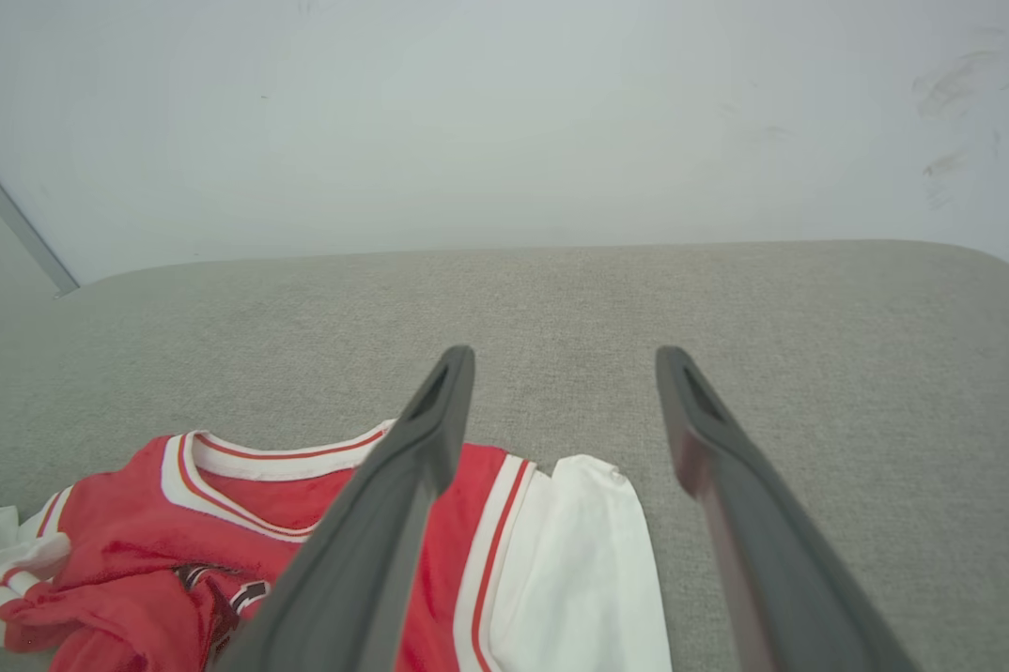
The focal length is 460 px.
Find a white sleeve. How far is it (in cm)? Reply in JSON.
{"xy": [576, 616], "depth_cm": 19.1}
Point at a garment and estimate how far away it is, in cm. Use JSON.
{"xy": [130, 575], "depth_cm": 20.0}
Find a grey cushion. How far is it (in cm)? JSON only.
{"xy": [952, 416], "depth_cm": 26.0}
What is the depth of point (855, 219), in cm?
58.1
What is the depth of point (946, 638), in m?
0.177
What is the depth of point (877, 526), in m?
0.214
